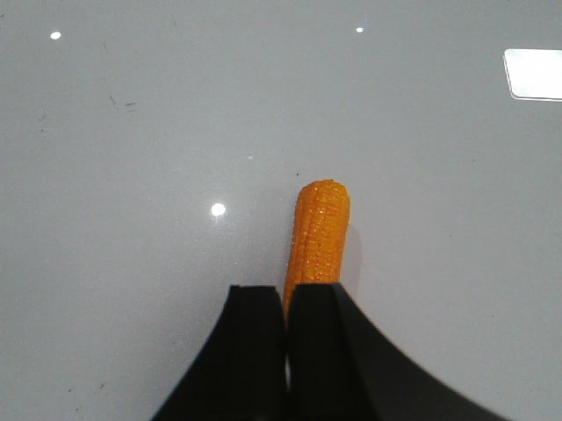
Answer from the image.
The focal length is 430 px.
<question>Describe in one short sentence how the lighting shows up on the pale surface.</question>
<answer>Several small bright spots of light reflect off the glossy pale surface.</answer>
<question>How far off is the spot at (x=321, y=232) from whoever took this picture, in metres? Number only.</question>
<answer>0.323</answer>
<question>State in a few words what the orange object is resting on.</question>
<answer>a smooth pale grey surface</answer>
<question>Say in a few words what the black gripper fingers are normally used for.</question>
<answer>grasping and holding objects</answer>
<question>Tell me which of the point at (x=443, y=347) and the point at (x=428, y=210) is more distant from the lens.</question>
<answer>point at (x=428, y=210)</answer>
